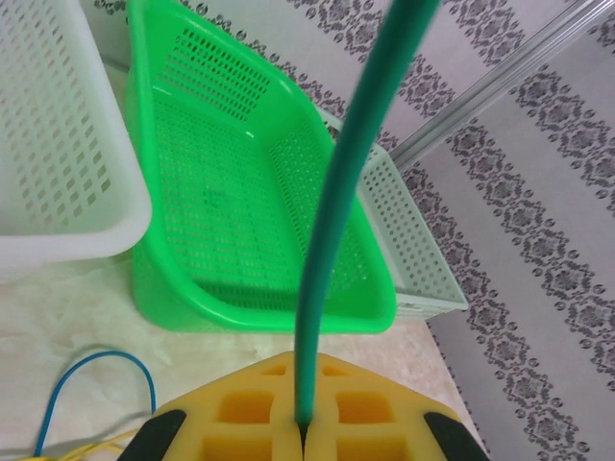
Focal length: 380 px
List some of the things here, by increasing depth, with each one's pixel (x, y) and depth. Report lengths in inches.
1. blue cable: [46, 422], 8.4 in
2. white plastic basket: [72, 186], 9.3 in
3. green plastic basket: [233, 156], 19.3 in
4. white plastic basket: [426, 287], 24.2 in

